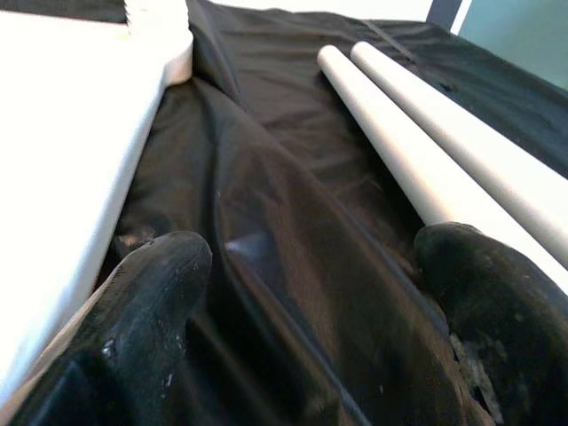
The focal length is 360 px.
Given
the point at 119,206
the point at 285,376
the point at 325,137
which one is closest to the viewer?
the point at 285,376

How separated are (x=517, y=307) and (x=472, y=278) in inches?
0.47

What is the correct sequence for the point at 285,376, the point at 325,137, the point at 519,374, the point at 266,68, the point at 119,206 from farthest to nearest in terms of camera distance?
1. the point at 266,68
2. the point at 325,137
3. the point at 119,206
4. the point at 285,376
5. the point at 519,374

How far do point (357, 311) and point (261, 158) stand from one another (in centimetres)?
10.7

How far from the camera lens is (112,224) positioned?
151mm

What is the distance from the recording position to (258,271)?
14.0 centimetres

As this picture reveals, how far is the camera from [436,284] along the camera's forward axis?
0.296 feet

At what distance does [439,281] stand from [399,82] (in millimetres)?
230

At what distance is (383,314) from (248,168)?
0.11 meters

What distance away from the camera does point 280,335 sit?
116 mm

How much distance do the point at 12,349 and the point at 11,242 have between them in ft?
0.13

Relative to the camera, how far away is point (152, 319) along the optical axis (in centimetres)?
6.5

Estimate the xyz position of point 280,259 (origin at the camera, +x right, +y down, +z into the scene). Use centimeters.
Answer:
(-0.1, 2.2, 15.1)

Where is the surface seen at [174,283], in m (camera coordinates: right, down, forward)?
(-0.023, 0.016, 0.075)

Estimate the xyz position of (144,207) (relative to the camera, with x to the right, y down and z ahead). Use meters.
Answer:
(-0.069, 0.000, 0.179)

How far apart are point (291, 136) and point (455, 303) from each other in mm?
207

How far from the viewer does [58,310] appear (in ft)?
0.34

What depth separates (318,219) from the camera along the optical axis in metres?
0.17

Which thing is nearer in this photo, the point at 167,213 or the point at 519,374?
the point at 519,374

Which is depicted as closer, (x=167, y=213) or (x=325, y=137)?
(x=167, y=213)

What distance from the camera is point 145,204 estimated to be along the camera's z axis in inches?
7.09

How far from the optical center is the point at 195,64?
31.8 centimetres

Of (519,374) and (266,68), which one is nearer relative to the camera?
(519,374)
